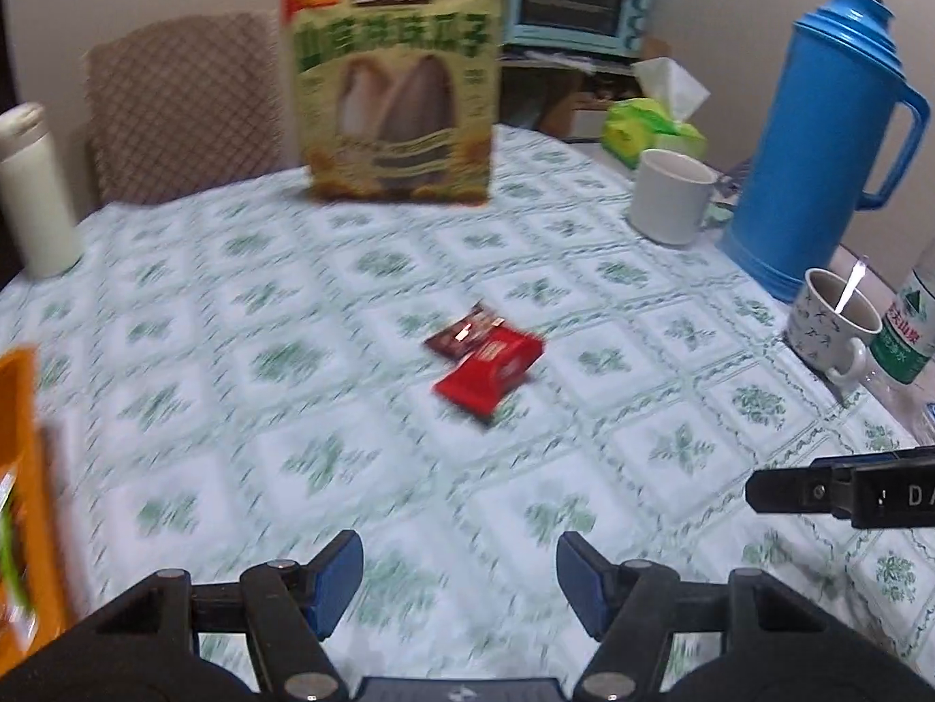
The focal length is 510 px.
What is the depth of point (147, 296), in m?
0.370
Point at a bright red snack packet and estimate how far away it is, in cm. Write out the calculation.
Position in the image: (506, 356)
Opposite edges: (473, 352), (515, 387)
Size in pixels = √((515 - 473)² + (387 - 352)²) = 55 px
Physical size ≈ 3.4 cm
Depth = focal length · physical size / size in pixels = 510 · 3.4 / 55 = 31.5 cm
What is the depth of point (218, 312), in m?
0.361
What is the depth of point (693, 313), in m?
0.408
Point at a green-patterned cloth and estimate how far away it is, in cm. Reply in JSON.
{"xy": [237, 377], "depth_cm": 31.8}
